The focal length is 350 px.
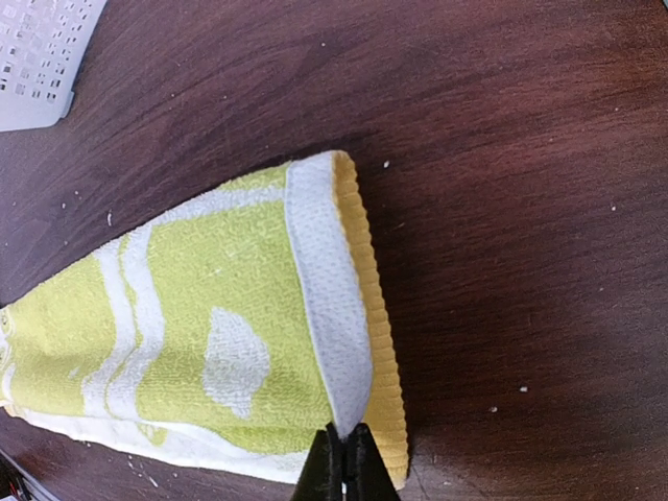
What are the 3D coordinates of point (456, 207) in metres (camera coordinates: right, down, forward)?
(0.036, -0.013, 0.104)

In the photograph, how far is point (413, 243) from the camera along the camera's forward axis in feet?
0.358

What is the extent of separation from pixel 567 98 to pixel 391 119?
60mm

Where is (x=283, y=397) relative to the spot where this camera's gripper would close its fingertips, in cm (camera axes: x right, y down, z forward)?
(-1.9, -0.9, 1.0)

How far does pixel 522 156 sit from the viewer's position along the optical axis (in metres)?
0.096

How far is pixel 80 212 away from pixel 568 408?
0.861 feet

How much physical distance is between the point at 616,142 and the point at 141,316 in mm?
194

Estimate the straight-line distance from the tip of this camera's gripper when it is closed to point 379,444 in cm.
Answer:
1.4

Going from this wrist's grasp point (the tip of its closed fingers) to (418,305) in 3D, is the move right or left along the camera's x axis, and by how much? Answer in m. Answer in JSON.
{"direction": "right", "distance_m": 0.023}

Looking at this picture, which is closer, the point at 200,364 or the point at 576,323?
the point at 576,323

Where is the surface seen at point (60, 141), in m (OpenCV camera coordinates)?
(-0.206, -0.079, 0.196)

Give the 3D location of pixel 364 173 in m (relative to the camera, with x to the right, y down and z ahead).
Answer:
(0.008, -0.025, 0.115)

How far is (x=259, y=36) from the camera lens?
13.1cm

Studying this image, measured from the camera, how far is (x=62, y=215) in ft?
0.625

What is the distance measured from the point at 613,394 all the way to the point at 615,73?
0.105m

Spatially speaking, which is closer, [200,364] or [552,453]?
[552,453]

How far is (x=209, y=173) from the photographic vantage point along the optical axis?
13.9 centimetres

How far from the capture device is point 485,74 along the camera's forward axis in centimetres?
10.0

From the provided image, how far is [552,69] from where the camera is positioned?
0.091 metres

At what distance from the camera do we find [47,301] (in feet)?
0.599

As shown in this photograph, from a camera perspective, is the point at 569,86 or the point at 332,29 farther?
the point at 332,29

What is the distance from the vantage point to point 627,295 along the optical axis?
0.275 feet

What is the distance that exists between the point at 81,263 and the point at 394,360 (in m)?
0.170

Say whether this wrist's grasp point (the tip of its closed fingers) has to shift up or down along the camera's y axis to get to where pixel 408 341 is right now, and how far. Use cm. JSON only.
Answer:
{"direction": "up", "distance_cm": 2.5}

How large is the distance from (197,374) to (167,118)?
0.387 ft
